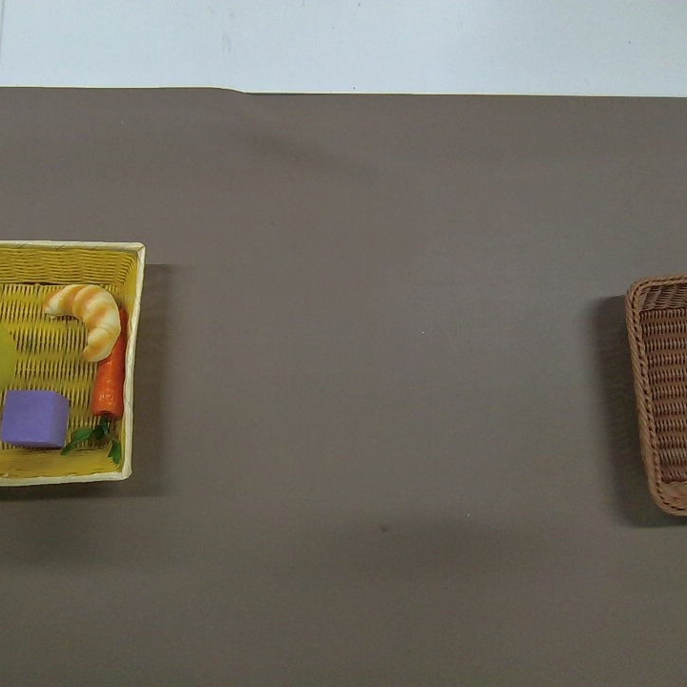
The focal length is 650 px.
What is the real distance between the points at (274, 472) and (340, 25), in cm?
65.1
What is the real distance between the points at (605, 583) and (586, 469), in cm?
14.6
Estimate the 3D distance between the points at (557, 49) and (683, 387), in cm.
51.1
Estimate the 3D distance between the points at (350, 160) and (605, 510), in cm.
57.9
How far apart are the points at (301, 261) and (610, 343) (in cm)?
43.3
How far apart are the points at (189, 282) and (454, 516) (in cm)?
46.9
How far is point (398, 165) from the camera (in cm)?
92.2
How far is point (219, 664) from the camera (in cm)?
82.3
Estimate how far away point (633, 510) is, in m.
0.854
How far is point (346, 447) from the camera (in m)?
0.862
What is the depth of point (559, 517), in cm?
85.1
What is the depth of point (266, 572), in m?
0.845
